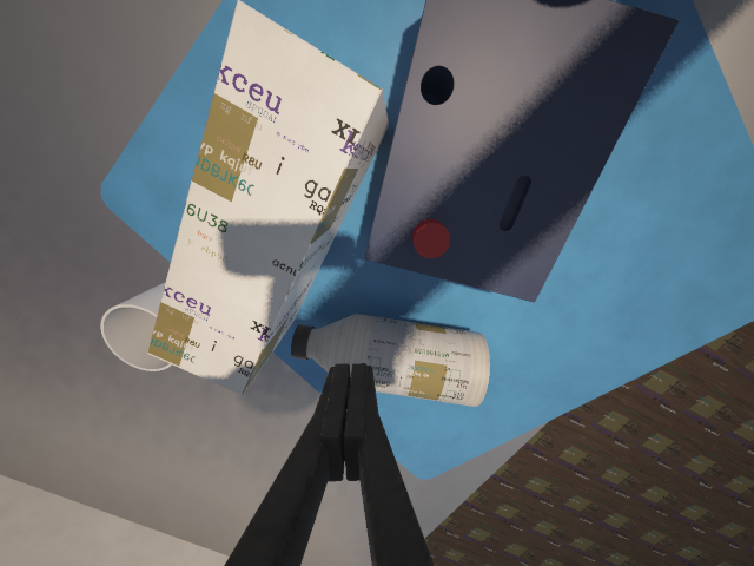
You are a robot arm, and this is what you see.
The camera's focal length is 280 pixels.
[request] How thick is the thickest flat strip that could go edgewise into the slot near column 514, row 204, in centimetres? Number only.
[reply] 0.9
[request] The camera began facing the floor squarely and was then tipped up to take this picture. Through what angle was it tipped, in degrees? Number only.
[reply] 22
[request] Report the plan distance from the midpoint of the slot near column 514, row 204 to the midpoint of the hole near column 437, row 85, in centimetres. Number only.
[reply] 8.2
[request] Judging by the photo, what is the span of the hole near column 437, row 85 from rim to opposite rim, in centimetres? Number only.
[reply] 1.8
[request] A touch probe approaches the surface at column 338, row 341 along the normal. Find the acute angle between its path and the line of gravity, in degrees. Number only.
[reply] 54
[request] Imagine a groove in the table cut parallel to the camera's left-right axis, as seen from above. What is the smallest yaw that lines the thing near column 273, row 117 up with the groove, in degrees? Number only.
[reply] 62
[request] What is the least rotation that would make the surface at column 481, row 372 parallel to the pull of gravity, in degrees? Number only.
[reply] 58
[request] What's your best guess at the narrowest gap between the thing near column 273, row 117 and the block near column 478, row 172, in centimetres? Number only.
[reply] 0.7
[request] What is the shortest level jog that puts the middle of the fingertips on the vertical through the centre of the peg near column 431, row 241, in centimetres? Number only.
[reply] 6.1
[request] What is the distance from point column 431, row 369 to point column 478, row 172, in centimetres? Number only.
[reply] 14.5
